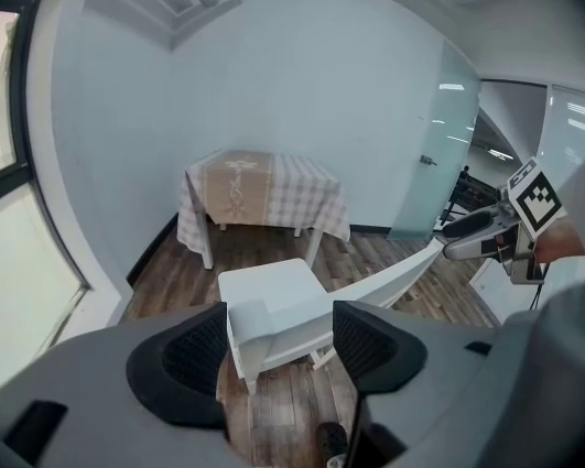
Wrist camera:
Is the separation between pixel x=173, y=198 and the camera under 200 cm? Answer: yes
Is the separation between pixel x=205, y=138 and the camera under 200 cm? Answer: yes
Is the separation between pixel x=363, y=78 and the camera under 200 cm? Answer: yes
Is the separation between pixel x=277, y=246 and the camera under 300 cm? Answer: yes
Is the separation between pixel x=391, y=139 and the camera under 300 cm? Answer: yes
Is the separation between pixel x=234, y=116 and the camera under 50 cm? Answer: no
